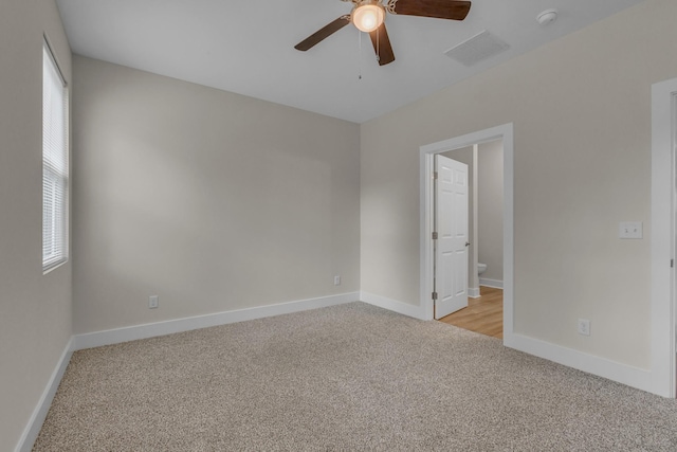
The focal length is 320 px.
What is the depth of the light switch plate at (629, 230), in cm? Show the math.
Edge pixels: (619, 230), (642, 230)
Actual span ≈ 16.4 cm
Apparent span = 642 − 619 = 23 px
Distance from the camera = focal length × actual span / apparent span = 320 × 16.4 / 23 = 228.2 cm
